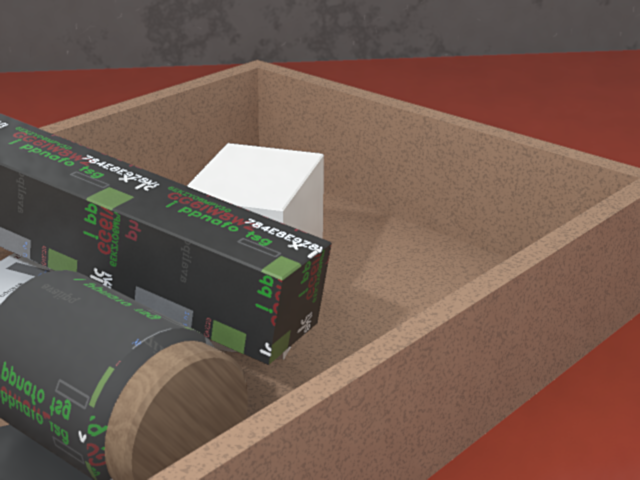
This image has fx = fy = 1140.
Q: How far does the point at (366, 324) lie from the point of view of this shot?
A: Its depth is about 0.597 meters.
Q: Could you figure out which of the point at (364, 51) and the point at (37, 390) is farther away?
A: The point at (364, 51) lies farther out.
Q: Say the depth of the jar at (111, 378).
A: The jar at (111, 378) sits about 0.428 meters away.
